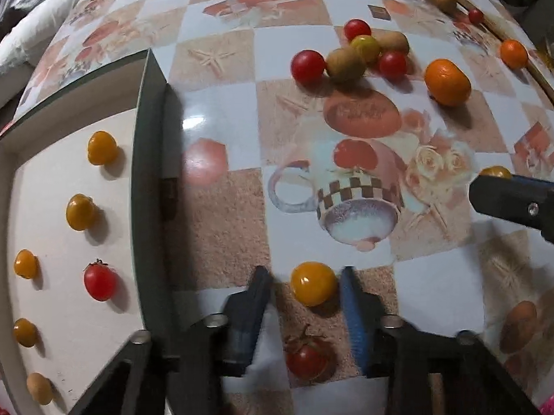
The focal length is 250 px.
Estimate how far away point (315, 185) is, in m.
0.141
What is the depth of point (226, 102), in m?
0.149
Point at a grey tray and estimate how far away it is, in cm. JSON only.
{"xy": [148, 157], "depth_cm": 11.8}
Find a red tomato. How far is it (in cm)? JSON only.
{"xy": [309, 355], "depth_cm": 10.4}
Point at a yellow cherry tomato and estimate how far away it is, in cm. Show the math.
Location: (314, 283)
Opposite edges: (313, 261), (313, 308)
Size in the image = 308 - 261 = 47 px
True size ≈ 2.3 cm
Distance = focal length · true size / size in the image = 250 · 2.3 / 47 = 12.2 cm
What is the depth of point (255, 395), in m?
0.111
